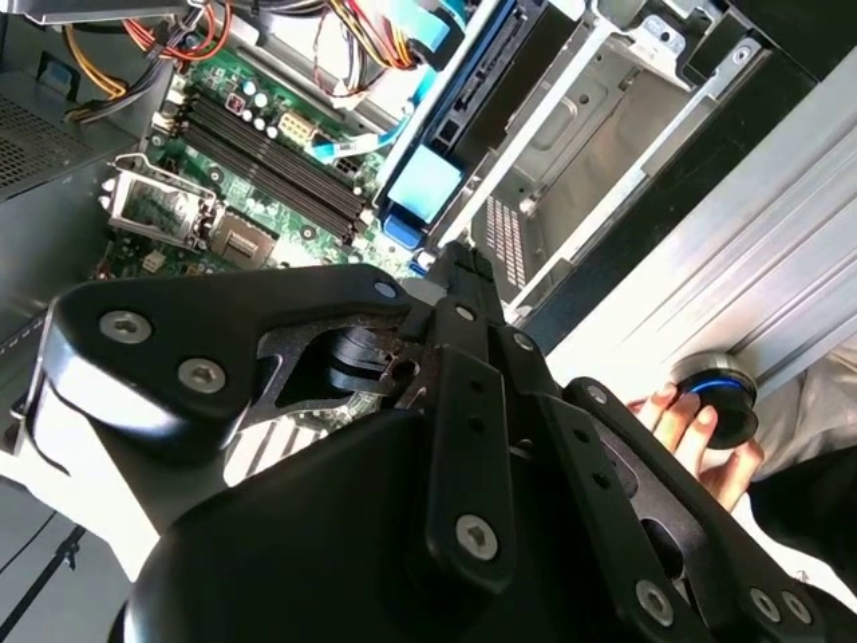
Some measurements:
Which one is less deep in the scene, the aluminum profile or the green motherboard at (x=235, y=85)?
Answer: the green motherboard
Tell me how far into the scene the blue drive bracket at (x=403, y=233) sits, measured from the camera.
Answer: roughly 0.224 m
